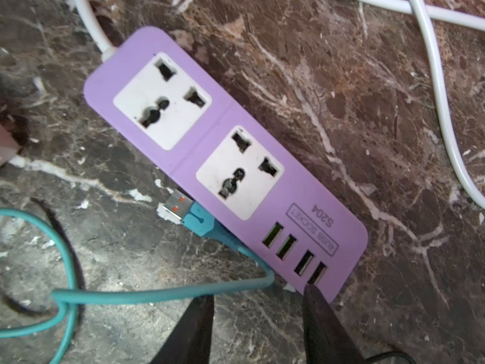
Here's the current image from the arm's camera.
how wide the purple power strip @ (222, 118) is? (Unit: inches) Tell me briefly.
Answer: In reality, the purple power strip @ (222, 118) is 1.9 in wide.
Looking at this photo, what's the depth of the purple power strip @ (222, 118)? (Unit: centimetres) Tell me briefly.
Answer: From where the picture was taken, the purple power strip @ (222, 118) is about 11.6 cm away.
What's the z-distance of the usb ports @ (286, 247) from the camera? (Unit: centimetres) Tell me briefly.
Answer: The usb ports @ (286, 247) has a depth from the camera of 12.0 cm.
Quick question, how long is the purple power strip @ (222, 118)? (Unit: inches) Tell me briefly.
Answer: The longest measurement of the purple power strip @ (222, 118) is around 6.2 in.
